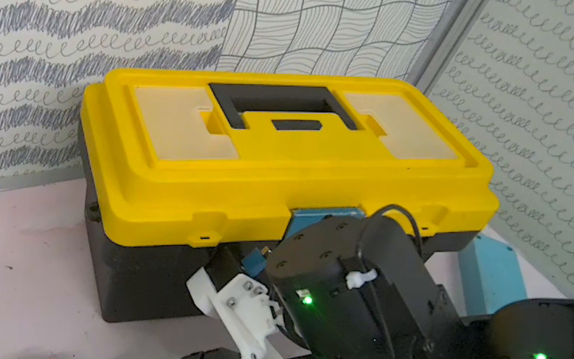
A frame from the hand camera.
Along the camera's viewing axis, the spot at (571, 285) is eighty-three centimetres out.
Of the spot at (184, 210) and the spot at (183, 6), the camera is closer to the spot at (184, 210).
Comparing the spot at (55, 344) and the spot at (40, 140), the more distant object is the spot at (40, 140).
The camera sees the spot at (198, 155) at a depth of thirty-nine centimetres.
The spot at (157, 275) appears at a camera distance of forty-one centimetres.
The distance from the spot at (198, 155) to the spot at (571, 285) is sixty-three centimetres.
